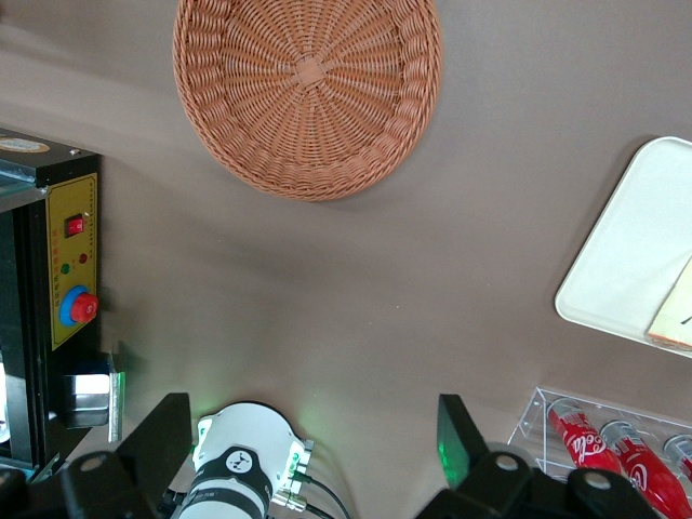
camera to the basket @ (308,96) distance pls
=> 50.8 cm
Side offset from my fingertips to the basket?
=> left 3.5 cm
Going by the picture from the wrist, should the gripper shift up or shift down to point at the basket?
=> up
